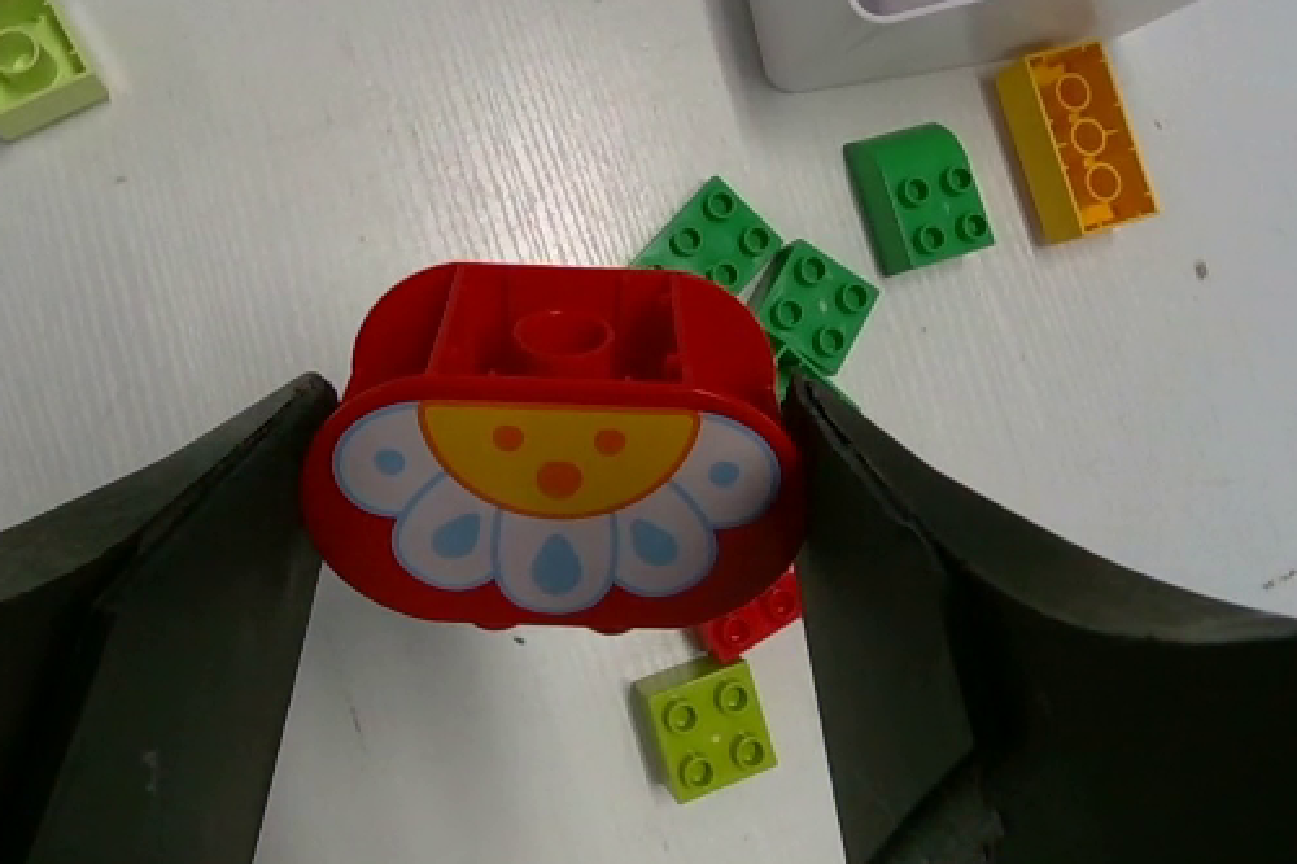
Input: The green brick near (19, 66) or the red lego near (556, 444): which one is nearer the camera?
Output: red lego
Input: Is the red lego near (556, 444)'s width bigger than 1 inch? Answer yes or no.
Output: yes
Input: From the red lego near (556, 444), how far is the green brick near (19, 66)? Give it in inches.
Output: 9.8
